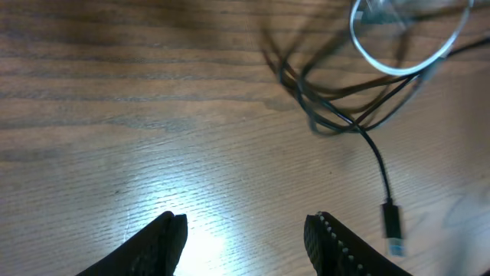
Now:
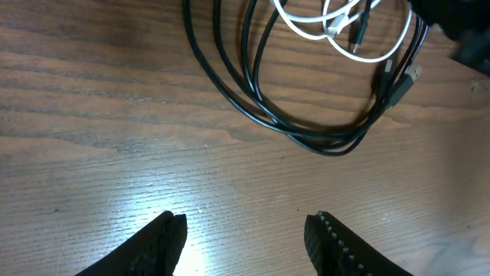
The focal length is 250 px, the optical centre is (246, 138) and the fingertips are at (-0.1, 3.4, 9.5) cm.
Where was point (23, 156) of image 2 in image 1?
[82, 143]
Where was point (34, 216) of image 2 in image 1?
[99, 199]
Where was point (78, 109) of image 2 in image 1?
[126, 93]
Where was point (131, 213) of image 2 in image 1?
[182, 189]
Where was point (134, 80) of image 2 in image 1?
[174, 60]
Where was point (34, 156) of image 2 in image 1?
[91, 142]
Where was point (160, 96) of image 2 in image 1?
[199, 74]
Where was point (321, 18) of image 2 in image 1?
out of view
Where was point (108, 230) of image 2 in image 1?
[164, 207]
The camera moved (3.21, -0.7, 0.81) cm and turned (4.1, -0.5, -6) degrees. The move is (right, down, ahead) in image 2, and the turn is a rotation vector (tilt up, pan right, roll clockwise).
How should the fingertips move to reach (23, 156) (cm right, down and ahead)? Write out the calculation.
Same point in image 1: (82, 143)
Lens distortion: small
Without the rotation = (82, 143) rotated by (-4.1, 0.5, 6) degrees = (84, 144)
Shift in x = 84 - 23 = 61 px
Pixels from centre = 84 - 246 = -162 px
Depth = (focal length * move right - pixels from centre * move ahead) / shift = (250 * 3.21 - (-162) * 0.81) / 61 = (802.5 - (-131.22)) / 61 = 933.72 / 61 = 15.3 cm
Right of the camera ≈ -13.9 cm
Down from the camera ≈ 1.1 cm
From the fingertips = (right, down, depth) - fingertips = (-13.9, 1.1, 15.3) - (-0.1, 3.4, 9.5) = (-13.8, -2.3, 5.8) cm
Between the fingers? no
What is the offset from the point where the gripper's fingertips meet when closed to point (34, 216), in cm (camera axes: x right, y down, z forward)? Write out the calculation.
Same point in image 1: (99, 199)
Lens distortion: small
Without the rotation = (99, 199) rotated by (-4.1, 0.5, 6) degrees = (93, 202)
Shift in x = 93 - 34 = 59 px
Pixels from centre = 93 - 246 = -153 px
Depth = (focal length * move right - pixels from centre * move ahead) / shift = (250 * 3.21 - (-153) * 0.81) / 59 = (802.5 - (-123.93)) / 59 = 926.43 / 59 = 15.7 cm
Right of the camera ≈ -13.5 cm
Down from the camera ≈ 5.0 cm
From the fingertips = (right, down, depth) - fingertips = (-13.5, 5.0, 15.7) - (-0.1, 3.4, 9.5) = (-13.4, 1.6, 6.2) cm
Between the fingers? no
